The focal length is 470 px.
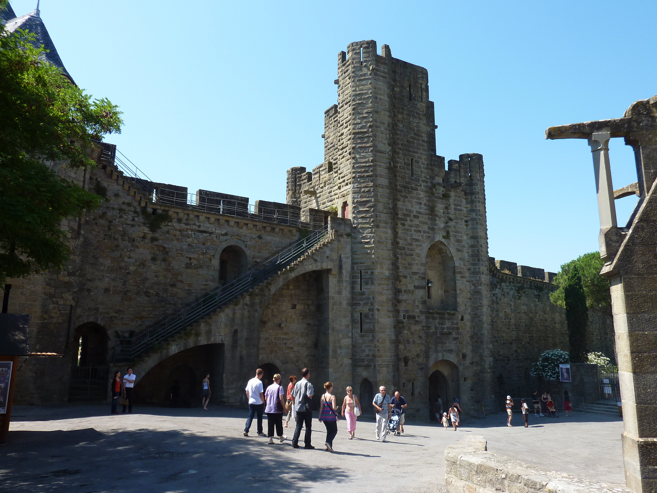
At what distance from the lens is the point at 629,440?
5.79 meters

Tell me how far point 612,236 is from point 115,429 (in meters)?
10.6

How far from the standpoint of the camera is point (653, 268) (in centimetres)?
593

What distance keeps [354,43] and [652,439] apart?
61.3 feet

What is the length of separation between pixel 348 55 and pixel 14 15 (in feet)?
57.0

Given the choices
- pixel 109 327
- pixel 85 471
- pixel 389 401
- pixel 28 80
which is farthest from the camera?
pixel 109 327

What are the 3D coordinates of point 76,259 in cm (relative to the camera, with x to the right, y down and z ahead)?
(-825, 42, 1539)

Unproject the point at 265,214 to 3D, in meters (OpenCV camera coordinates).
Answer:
(-2.85, -1.45, 21.05)

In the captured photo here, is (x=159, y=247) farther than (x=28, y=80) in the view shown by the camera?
Yes

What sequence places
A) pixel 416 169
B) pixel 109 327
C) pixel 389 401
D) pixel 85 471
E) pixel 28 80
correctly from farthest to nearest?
pixel 416 169, pixel 109 327, pixel 389 401, pixel 28 80, pixel 85 471

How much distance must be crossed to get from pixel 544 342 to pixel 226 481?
29482 millimetres

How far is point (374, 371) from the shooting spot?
17891 mm

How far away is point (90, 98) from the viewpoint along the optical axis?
10.9 m

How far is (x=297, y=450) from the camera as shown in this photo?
8898 mm

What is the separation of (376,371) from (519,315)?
1559cm

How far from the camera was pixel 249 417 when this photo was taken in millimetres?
10016

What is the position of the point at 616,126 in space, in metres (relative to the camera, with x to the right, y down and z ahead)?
(3.95, -1.64, 6.44)

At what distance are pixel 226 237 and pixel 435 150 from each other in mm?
10443

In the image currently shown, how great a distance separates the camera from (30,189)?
8.38m

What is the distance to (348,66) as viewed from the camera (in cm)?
2044

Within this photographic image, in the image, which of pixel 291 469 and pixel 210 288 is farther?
pixel 210 288

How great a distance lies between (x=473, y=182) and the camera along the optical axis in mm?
22672
